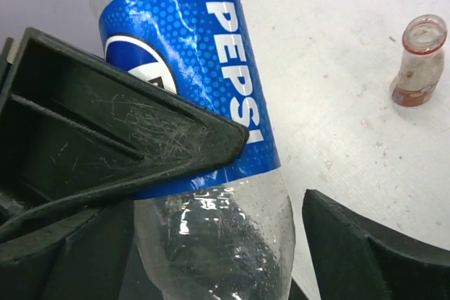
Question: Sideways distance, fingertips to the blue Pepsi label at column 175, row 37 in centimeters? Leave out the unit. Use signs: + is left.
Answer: 1.5

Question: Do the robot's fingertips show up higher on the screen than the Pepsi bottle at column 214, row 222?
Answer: yes

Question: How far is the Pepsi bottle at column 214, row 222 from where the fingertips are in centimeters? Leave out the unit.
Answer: 4.0

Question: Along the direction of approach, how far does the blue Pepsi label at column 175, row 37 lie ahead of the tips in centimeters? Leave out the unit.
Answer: 2.1

